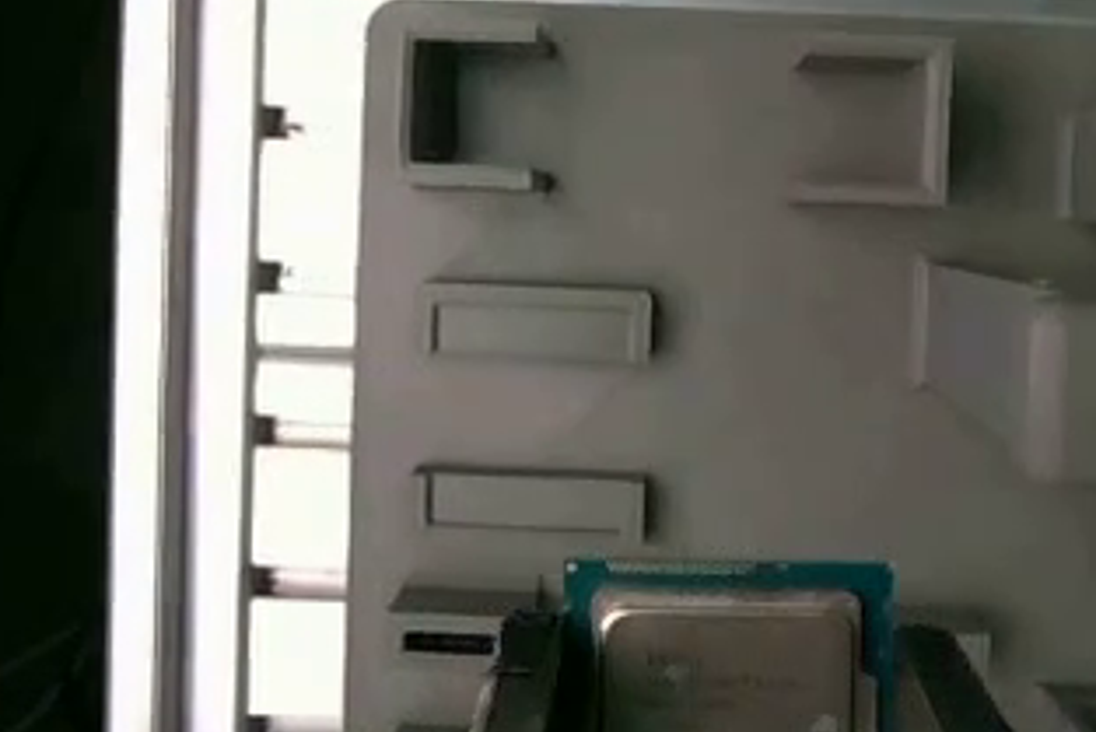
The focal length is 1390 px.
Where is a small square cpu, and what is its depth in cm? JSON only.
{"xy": [733, 674], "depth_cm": 15.5}
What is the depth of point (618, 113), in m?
0.35
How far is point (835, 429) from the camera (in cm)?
35.2
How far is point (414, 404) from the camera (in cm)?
35.2
